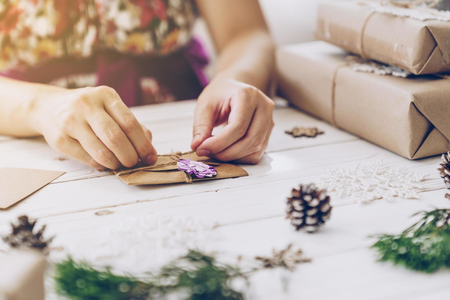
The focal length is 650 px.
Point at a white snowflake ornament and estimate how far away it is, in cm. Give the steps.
Position in the image: (372, 182)
Edge pixels: (322, 183), (428, 175)
Size in pixels = √((428 - 322)² + (183 - 175)²) = 106 px
Actual size ≈ 10.1 cm
Depth = focal length × actual size / size in pixels = 650 × 10.1 / 106 = 61.9 cm
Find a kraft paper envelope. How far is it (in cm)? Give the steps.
Position in the image: (172, 171)
Edge pixels: (115, 174), (242, 168)
Size in pixels = √((242 - 115)² + (174 - 168)²) = 127 px
Actual size ≈ 12.4 cm
Depth = focal length × actual size / size in pixels = 650 × 12.4 / 127 = 63.5 cm
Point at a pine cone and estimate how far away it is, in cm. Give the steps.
Position in the image: (308, 208)
Edge pixels: (304, 230), (313, 184)
Size in pixels = √((313 - 304)² + (230 - 184)²) = 47 px
Actual size ≈ 3.8 cm
Depth = focal length × actual size / size in pixels = 650 × 3.8 / 47 = 52.6 cm
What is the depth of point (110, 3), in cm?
88.3
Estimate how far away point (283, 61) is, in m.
0.881
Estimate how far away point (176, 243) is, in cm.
52.2
